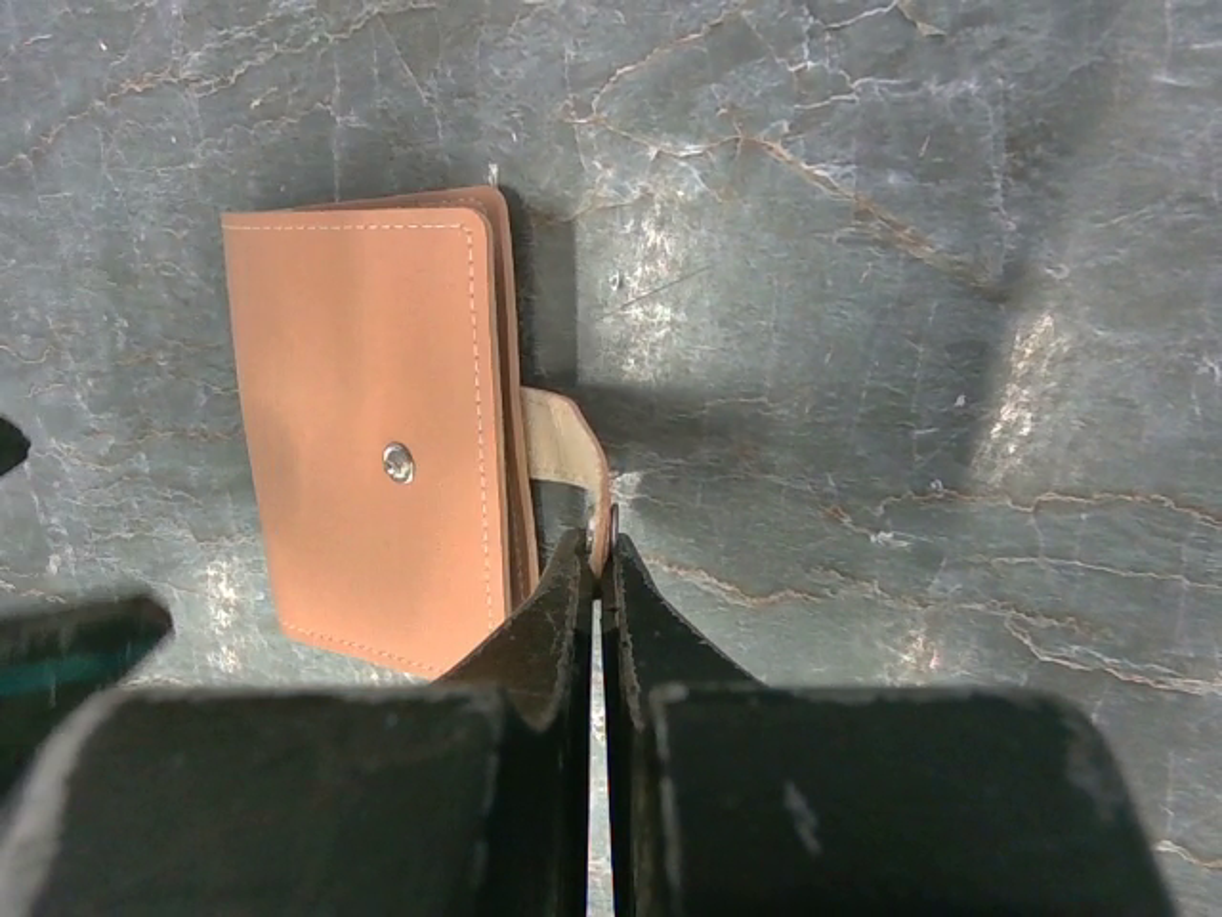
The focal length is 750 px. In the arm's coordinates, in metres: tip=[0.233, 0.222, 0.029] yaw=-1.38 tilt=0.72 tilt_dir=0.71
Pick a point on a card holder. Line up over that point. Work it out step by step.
Card holder: at (396, 430)
Going straight down, the gripper lands at: (629, 521)
Gap right in the image ≈ -0.043 m
Gap up in the image ≈ 0.021 m
Image right, in the arm's axes = (cos(yaw), sin(yaw)) = (cos(-1.38), sin(-1.38)) = (0.190, -0.982)
Image up, in the arm's axes = (-sin(yaw), cos(yaw)) = (0.982, 0.190)
Move = gap right × image right + gap up × image up = -0.043 × (0.190, -0.982) + 0.021 × (0.982, 0.190) = (0.012, 0.046) m
New position = tip + move = (0.233, 0.222) + (0.012, 0.046) = (0.245, 0.268) m
Distance to move = √(0.012² + 0.046²) = 0.048 m
Lined up before the move (within 0.02 m)? 0.048 ≥ 0.02, so no
